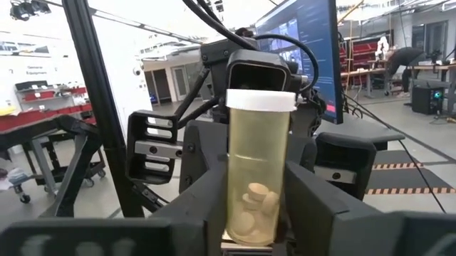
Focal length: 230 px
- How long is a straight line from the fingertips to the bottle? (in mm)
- 17 millimeters
